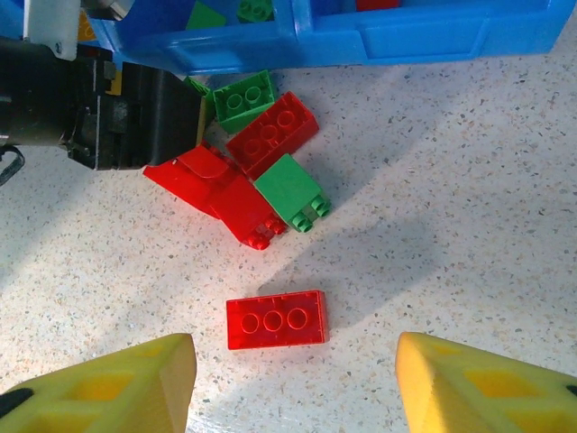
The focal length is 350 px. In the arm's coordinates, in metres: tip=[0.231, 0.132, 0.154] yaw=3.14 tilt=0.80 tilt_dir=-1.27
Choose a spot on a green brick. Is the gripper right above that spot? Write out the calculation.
Green brick: pixel (285, 185)
Going straight down, the gripper lands at: (361, 337)
Gap right in the image ~ -0.039 m
Gap up in the image ~ 0.096 m
Image right, in the arm's axes = (cos(yaw), sin(yaw)) = (cos(3.14), sin(3.14)) = (-1.000, 0.002)
Image up, in the arm's axes = (-sin(yaw), cos(yaw)) = (-0.002, -1.000)
Move = gap right * image right + gap up * image up = -0.039 * (-1.000, 0.002) + 0.096 * (-0.002, -1.000) = (0.039, -0.096) m
New position = tip + move = (0.231, 0.132) + (0.039, -0.096) = (0.270, 0.036) m
Length of the move = sqrt(0.039**2 + (-0.096)**2) = 0.104 m
Lined up (within 0.02 m)? 0.104 >= 0.02, so no
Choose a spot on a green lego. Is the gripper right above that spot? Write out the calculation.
Green lego: pixel (239, 101)
Going straight down, the gripper lands at: (361, 337)
Gap right in the image ~ -0.081 m
Gap up in the image ~ 0.179 m
Image right, in the arm's axes = (cos(yaw), sin(yaw)) = (cos(3.14), sin(3.14)) = (-1.000, 0.002)
Image up, in the arm's axes = (-sin(yaw), cos(yaw)) = (-0.002, -1.000)
Move = gap right * image right + gap up * image up = -0.081 * (-1.000, 0.002) + 0.179 * (-0.002, -1.000) = (0.081, -0.179) m
New position = tip + move = (0.231, 0.132) + (0.081, -0.179) = (0.312, -0.047) m
Length of the move = sqrt(0.081**2 + (-0.179)**2) = 0.196 m
Lined up (within 0.02 m)? 0.196 >= 0.02, so no
